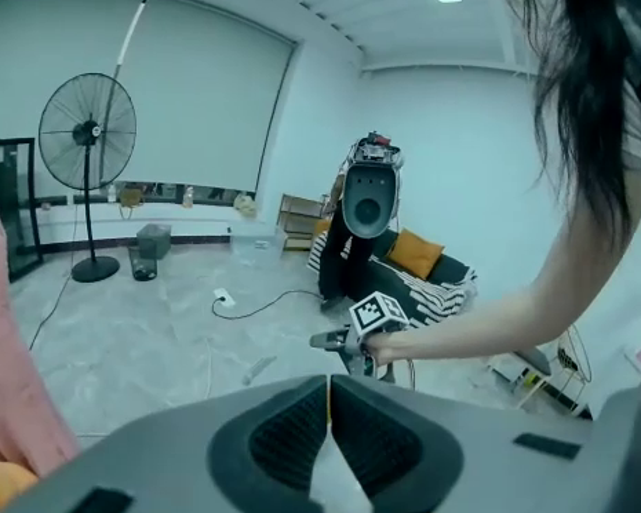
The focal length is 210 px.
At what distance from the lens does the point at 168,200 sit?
196.2 centimetres

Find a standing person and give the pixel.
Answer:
(350, 262)

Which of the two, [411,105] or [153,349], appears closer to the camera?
[153,349]

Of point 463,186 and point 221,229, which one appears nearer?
point 463,186

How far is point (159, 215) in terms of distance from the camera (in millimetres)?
1770

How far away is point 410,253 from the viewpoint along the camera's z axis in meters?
1.986

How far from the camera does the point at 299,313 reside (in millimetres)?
1502

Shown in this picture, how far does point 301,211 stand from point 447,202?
5.743ft

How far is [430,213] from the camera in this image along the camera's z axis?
79.76 inches

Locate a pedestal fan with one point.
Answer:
[87, 131]

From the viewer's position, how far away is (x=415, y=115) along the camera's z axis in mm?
2039

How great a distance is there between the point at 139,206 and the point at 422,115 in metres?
3.170

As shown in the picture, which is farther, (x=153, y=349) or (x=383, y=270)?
(x=383, y=270)

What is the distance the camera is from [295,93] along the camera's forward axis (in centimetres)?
207.0

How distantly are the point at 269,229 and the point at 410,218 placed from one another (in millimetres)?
1631

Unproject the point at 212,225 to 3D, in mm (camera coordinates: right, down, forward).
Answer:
(-1180, -354, 2142)

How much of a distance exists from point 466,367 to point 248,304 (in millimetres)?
1800

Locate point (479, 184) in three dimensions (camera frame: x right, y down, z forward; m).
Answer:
(1.511, -0.725, 1.658)

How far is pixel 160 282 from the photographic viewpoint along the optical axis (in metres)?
1.365
